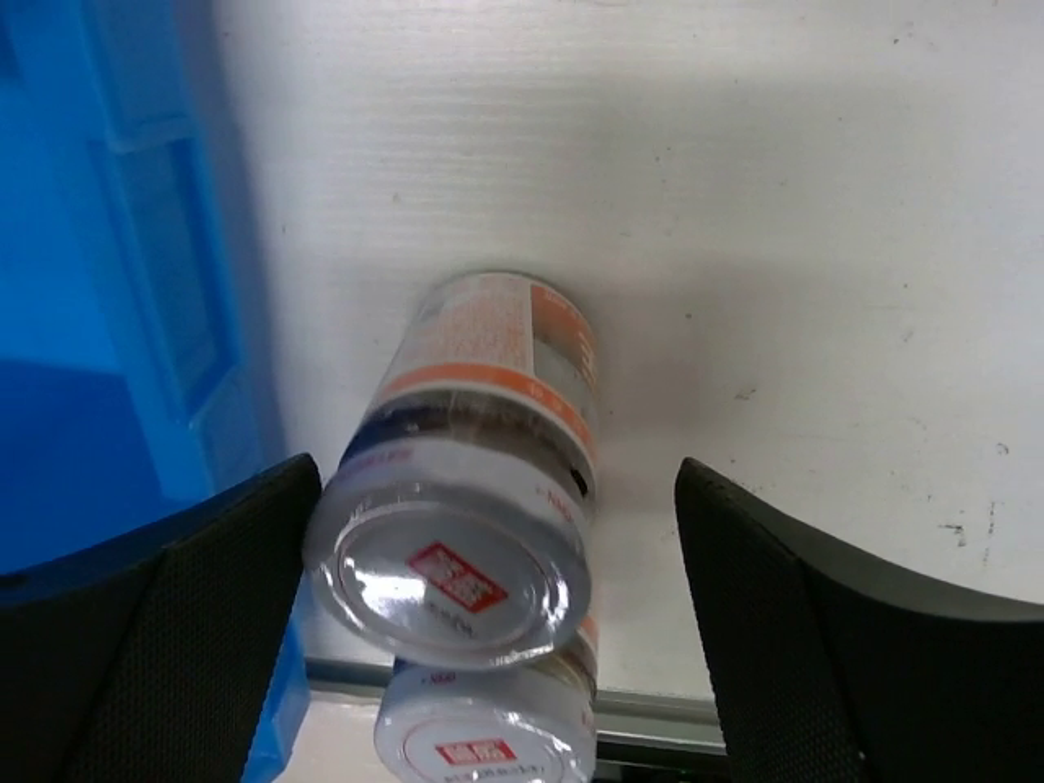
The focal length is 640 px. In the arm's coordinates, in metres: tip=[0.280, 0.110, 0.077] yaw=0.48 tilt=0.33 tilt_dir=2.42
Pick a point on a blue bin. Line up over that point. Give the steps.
Blue bin: pixel (77, 61)
Going straight down, the gripper lands at: (495, 472)
Error right in the picture ≈ -0.078 m
Error up in the picture ≈ 0.084 m
Picture right, in the arm's axes = (cos(yaw), sin(yaw)) = (cos(0.48), sin(0.48)) = (0.887, 0.462)
Picture up, in the arm's axes = (-sin(yaw), cos(yaw)) = (-0.462, 0.887)
Move = error right × picture right + error up × picture up = -0.078 × (0.887, 0.462) + 0.084 × (-0.462, 0.887) = (-0.108, 0.038) m
New position = tip + move = (0.280, 0.110) + (-0.108, 0.038) = (0.172, 0.148) m
Distance to move = √((-0.108)² + 0.038²) = 0.114 m
Lined up already (within 0.02 m)? 0.114 ≥ 0.02, so no
